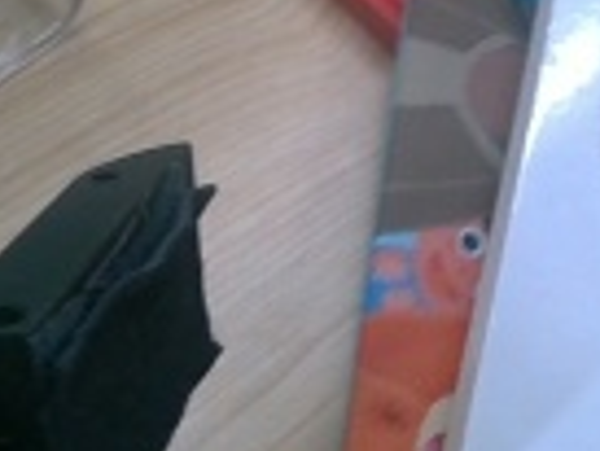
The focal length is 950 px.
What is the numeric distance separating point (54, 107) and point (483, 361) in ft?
0.34

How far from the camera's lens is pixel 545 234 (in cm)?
13.5

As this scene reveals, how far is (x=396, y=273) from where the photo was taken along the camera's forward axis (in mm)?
157

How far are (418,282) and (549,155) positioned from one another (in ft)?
0.10

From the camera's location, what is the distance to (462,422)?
0.417 feet

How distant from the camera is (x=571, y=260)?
13.4 centimetres

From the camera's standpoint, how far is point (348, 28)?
199 mm

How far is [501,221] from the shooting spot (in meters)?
0.14

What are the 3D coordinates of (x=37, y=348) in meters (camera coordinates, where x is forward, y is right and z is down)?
(0.068, -0.018, 0.008)

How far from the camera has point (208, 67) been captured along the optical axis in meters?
0.20

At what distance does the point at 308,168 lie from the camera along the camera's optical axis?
0.19m

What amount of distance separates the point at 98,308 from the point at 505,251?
7.4 cm

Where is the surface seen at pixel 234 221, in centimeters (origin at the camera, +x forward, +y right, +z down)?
(18.3, -1.2, -0.1)

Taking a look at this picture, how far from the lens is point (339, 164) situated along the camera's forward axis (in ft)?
0.61

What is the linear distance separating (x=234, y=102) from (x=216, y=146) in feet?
0.03

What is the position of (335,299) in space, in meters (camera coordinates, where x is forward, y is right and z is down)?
(0.177, 0.007, 0.014)
